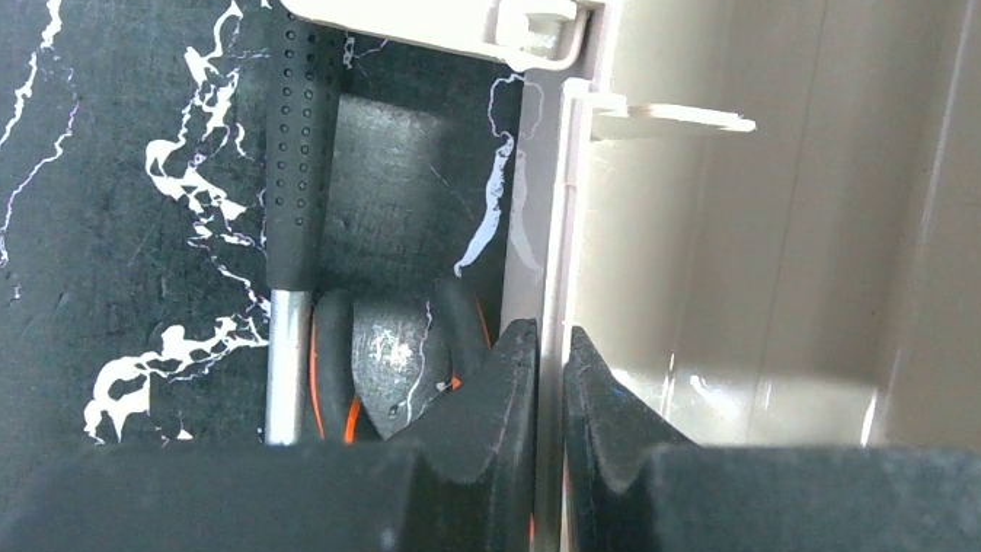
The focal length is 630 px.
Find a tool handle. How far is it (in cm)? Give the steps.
Position in the image: (304, 51)
Edge pixels: (266, 147), (333, 151)
Apparent size = √((333 - 266)² + (151 - 147)²) = 67 px
Actual size ≈ 2.0 cm
Depth = focal length × actual size / apparent size = 630 × 2.0 / 67 = 18.8 cm
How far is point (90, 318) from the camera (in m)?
0.19
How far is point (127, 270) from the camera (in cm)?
18.7
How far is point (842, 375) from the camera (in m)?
0.25
